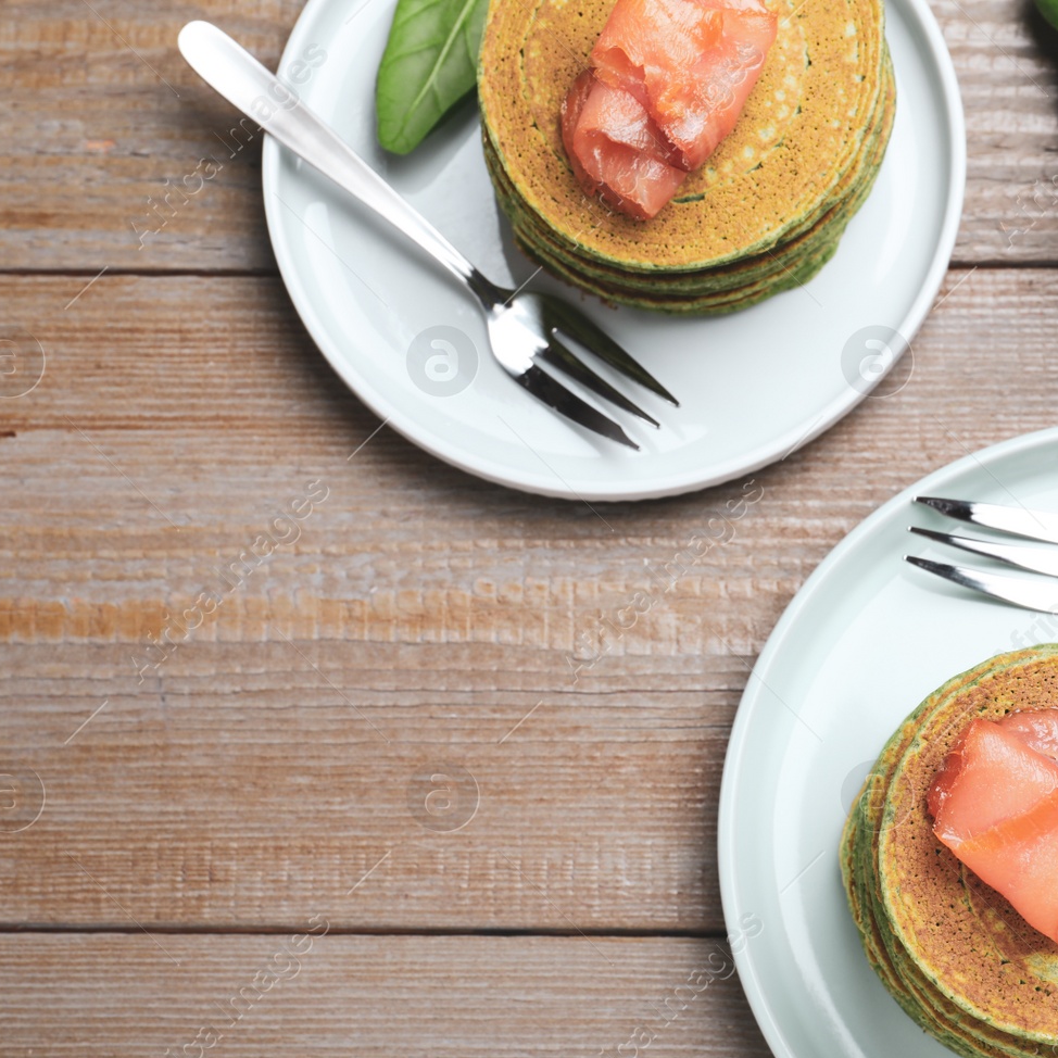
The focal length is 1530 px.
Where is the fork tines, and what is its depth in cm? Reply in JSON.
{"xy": [1005, 551], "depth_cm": 37.8}
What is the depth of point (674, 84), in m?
0.337
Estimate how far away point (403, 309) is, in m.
0.396
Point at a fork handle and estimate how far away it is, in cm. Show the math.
Pixel: (317, 142)
Edge pixels: (185, 28), (498, 299)
Size in pixels = sqrt((498 - 185)^2 + (299 - 28)^2) = 414 px
True size: about 10.4 cm
Distance = focal length * true size / size in pixels = 1530 * 10.4 / 414 = 38.4 cm
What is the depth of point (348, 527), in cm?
40.7
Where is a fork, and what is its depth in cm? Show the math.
Pixel: (501, 306)
Edge pixels: (185, 28), (657, 425)
Size in pixels = sqrt((657 - 185)^2 + (425 - 28)^2) = 617 px
True size: about 15.6 cm
Distance = focal length * true size / size in pixels = 1530 * 15.6 / 617 = 38.7 cm
